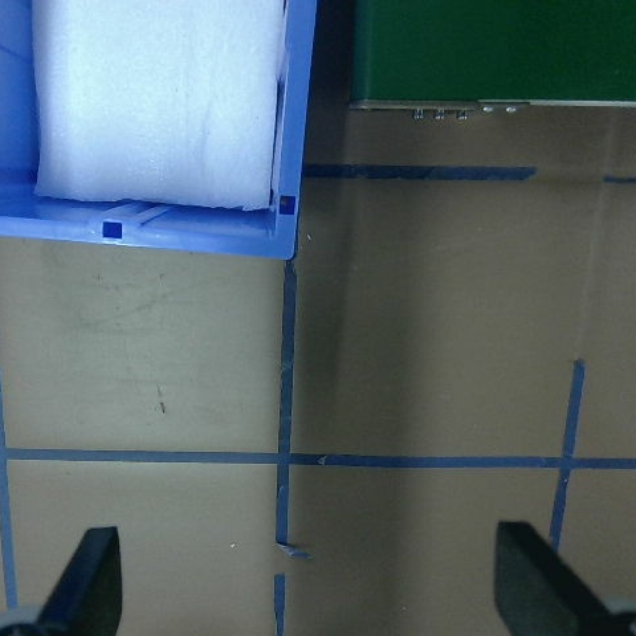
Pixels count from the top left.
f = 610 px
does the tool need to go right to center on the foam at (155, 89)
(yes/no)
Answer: No
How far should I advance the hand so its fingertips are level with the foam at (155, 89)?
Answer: About 11in, forward only.
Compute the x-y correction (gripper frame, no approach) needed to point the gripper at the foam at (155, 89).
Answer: You'd move 3in left and 7in up.
